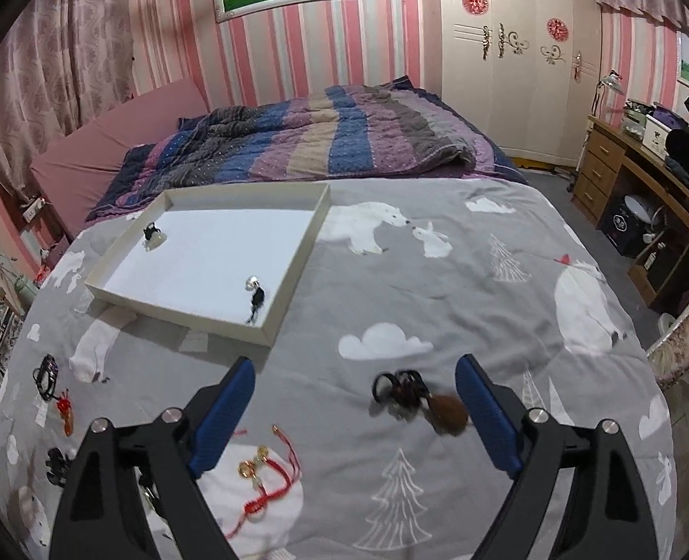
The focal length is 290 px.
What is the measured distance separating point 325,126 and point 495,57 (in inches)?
60.48

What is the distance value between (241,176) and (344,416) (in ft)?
3.462

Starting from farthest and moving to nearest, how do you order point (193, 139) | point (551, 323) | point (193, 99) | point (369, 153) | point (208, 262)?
1. point (193, 99)
2. point (193, 139)
3. point (369, 153)
4. point (208, 262)
5. point (551, 323)

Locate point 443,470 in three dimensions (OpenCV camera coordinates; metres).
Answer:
(0.072, 0.141, 0.167)

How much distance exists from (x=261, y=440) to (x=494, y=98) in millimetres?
2533

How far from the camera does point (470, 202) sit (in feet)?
1.256

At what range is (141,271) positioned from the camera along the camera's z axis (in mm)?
346

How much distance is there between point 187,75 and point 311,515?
10.963ft

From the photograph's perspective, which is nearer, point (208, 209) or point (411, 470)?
point (411, 470)

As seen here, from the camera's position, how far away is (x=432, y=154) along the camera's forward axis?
0.916 m

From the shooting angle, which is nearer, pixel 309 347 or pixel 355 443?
pixel 355 443

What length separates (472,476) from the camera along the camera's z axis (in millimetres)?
159

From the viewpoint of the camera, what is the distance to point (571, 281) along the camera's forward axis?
0.869ft

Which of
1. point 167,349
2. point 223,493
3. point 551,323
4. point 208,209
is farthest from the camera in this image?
point 208,209

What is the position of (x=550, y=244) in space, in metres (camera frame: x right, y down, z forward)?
(0.280, -0.048, 0.311)

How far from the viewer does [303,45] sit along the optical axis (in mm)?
1944

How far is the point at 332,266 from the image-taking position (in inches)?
12.50

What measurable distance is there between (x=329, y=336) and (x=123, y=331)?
0.870 feet

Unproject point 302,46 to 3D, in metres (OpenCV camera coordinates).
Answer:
(-0.407, -2.144, 1.957)

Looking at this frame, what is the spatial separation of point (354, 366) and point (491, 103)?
7.983 feet

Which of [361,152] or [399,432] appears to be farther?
[361,152]

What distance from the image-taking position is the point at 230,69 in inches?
81.54

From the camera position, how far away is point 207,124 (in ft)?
5.035
